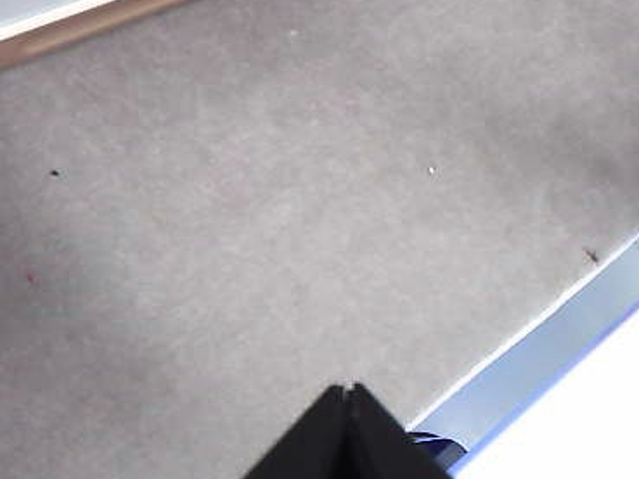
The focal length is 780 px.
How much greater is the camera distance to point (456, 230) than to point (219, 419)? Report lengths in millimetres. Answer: 70mm.
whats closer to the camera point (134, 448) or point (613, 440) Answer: Point (134, 448).
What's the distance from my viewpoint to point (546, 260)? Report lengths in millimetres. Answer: 410mm.
